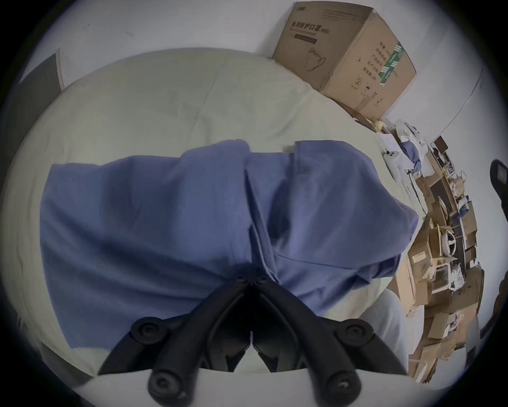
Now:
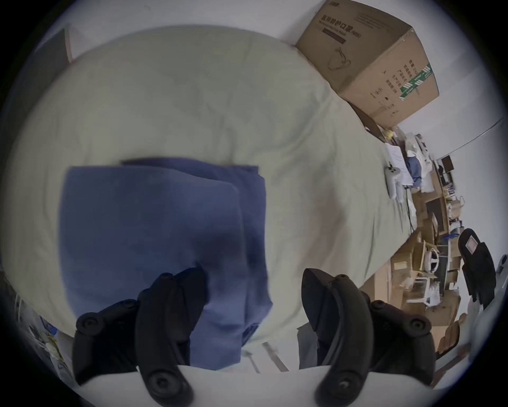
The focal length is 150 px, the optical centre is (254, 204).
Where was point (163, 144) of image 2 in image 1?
[136, 140]
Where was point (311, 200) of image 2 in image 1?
hidden
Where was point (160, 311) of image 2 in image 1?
on the gripper
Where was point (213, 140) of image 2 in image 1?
[187, 130]
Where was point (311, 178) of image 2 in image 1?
hidden
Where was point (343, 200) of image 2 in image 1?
hidden
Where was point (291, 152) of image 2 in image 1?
[275, 135]
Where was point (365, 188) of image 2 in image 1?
hidden
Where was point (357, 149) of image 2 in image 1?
[349, 135]
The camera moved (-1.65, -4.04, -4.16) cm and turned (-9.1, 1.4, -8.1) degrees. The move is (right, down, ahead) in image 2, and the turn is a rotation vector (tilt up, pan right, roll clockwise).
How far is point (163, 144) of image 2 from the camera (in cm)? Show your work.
Match in image 1: (136, 140)
Lens distortion: too large to triangulate
Estimated depth ≈ 15.4 cm
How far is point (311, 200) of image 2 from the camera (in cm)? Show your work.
Match in image 1: hidden, so can't triangulate
Estimated depth ≈ 21.3 cm
